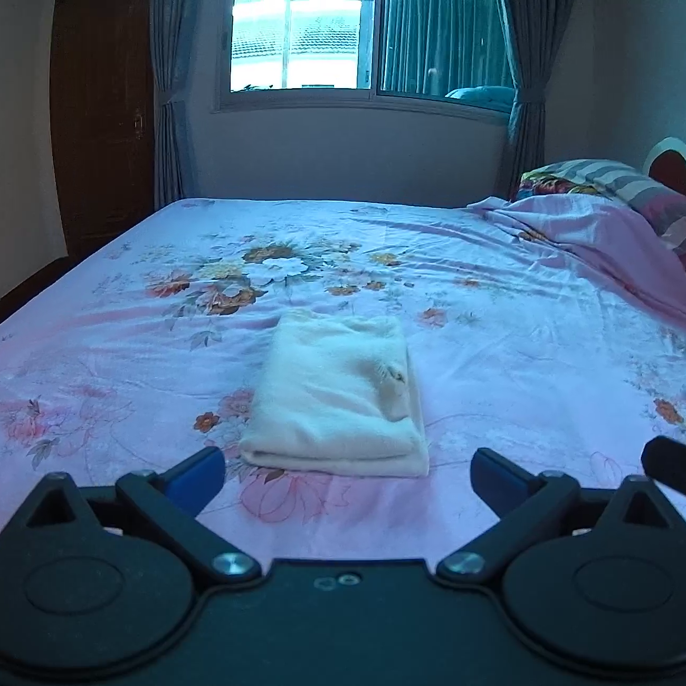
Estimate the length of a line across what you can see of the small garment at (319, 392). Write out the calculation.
True size ≈ 18.5 cm
Edges: (256, 387), (419, 400)
Size in pixels = √((419 - 256)² + (400 - 387)²) = 164 px
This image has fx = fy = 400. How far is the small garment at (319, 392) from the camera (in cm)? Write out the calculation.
Depth = focal length × true size / size in pixels = 400 × 18.5 / 164 = 45.1 cm
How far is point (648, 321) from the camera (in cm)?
71.6
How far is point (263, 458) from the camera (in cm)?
37.4
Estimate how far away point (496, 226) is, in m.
1.21
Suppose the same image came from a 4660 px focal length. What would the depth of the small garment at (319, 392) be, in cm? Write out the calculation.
Depth = focal length × true size / size in pixels = 4660 × 18.5 / 164 = 525.7 cm
